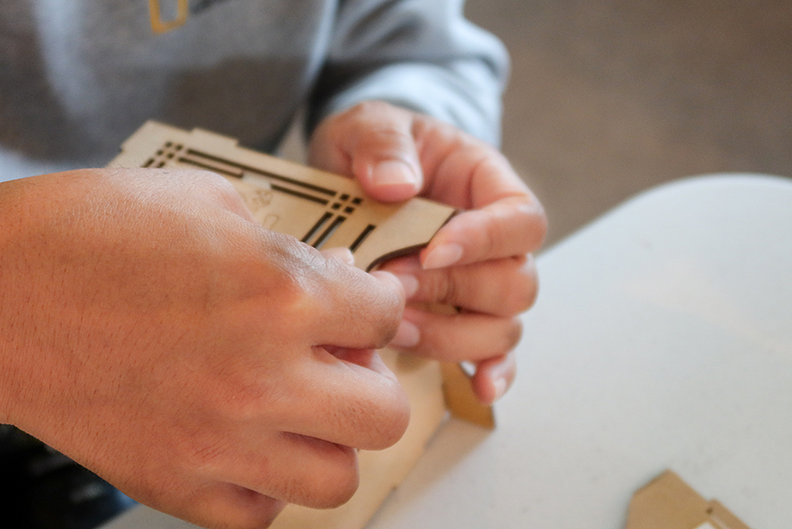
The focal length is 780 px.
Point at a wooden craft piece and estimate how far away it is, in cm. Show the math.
Position in the image: (295, 194)
Opposite edges: (131, 138), (429, 240)
Size in the image = sqrt((429 - 131)^2 + (240 - 138)^2) = 315 px
Real size: about 11.5 cm
Distance = focal length * real size / size in the image = 780 * 11.5 / 315 = 28.5 cm
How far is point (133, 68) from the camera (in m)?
0.35
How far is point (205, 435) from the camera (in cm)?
22.5
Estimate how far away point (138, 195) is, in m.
0.24
